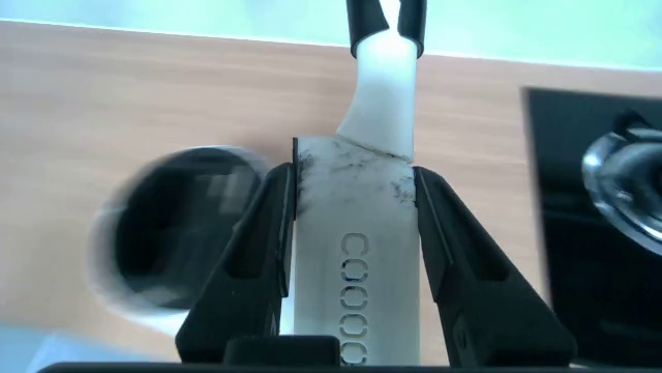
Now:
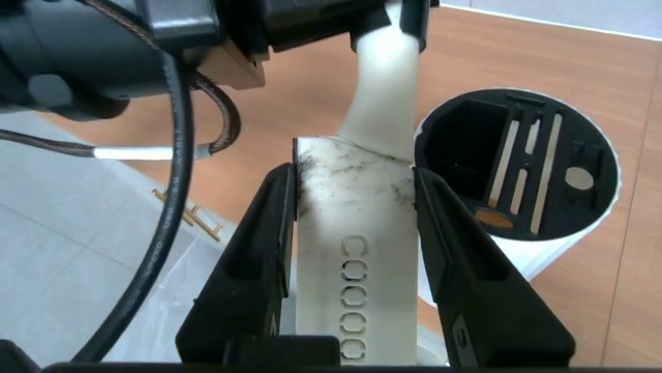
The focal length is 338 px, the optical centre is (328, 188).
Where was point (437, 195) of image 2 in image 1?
on the gripper
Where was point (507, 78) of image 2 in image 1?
[307, 106]
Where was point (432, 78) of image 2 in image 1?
[240, 116]
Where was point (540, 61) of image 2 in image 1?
[335, 86]
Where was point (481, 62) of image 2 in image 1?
[285, 94]
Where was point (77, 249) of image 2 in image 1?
out of view
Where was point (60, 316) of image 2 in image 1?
out of view
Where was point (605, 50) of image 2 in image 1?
hidden
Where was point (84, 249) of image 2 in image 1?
out of view
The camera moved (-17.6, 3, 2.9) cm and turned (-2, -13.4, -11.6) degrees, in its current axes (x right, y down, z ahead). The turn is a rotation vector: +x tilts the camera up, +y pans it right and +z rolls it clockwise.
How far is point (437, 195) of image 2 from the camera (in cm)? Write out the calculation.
Same point in image 1: it moves with the camera, so can't triangulate
Depth ≈ 11.6 cm
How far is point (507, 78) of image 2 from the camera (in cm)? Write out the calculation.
Same point in image 1: (307, 106)
Lens distortion: small
Without the rotation = (307, 106) rotated by (2, 13.4, 11.6) degrees = (405, 97)
Shift in x = 405 − 507 = -102 px
Pixels from centre = 405 − 328 = 77 px
Depth = (focal length × move right − pixels from centre × move ahead) ÷ shift = (338 × (-17.6) − 77 × 2.9) ÷ (-102) = (-5948.8 − 223.3) ÷ (-102) = -6172.1 ÷ (-102) = 60.5 cm
